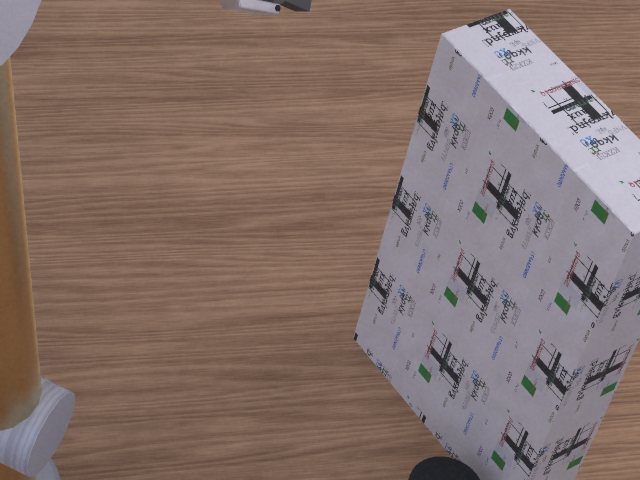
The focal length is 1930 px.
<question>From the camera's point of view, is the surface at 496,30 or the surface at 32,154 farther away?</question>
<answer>surface at 32,154</answer>
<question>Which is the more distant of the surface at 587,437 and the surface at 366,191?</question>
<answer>surface at 366,191</answer>
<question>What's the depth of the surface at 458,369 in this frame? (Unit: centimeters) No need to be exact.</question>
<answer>130</answer>
